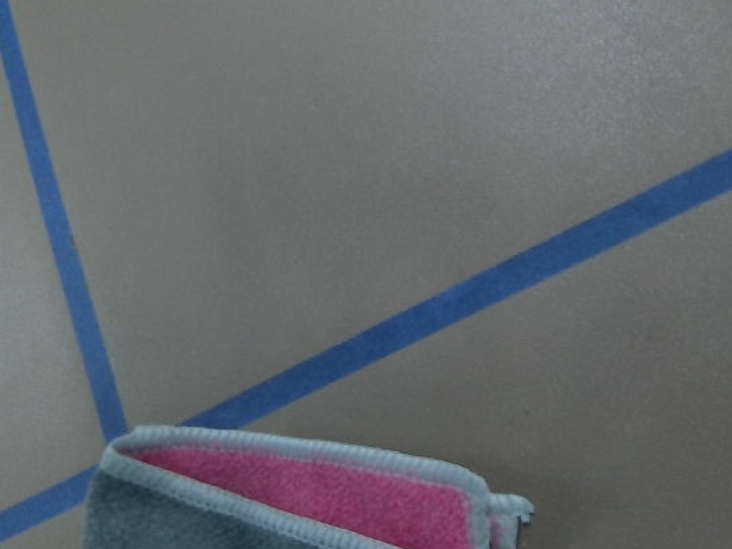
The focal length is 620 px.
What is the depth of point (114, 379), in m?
0.215
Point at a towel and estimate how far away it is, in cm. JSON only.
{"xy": [216, 525], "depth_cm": 17.5}
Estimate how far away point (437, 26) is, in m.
0.197
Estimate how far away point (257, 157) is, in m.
0.211
